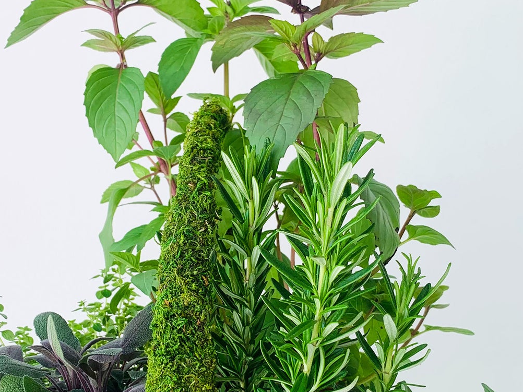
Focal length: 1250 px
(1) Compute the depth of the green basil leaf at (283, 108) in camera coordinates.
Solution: 66.7 centimeters.
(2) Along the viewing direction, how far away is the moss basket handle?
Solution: 64.7 centimeters.
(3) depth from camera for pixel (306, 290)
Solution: 66.0 centimeters.
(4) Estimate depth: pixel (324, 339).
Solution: 66.0 centimeters.
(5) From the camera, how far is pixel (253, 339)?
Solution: 70.7 centimeters.
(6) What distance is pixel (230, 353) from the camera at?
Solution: 71.0 centimeters.
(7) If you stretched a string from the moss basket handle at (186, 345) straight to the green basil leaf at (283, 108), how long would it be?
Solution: 13.7 centimeters.
